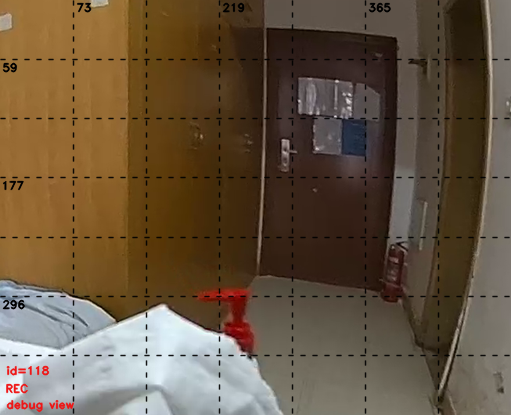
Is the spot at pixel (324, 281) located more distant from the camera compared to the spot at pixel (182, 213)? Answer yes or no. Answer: yes
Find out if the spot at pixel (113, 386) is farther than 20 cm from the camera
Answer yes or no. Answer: no
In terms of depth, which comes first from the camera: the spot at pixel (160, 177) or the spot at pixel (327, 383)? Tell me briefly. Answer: The spot at pixel (160, 177) sits closer.
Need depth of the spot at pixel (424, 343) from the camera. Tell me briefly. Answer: That's 273 cm.
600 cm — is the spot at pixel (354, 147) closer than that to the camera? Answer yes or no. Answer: yes
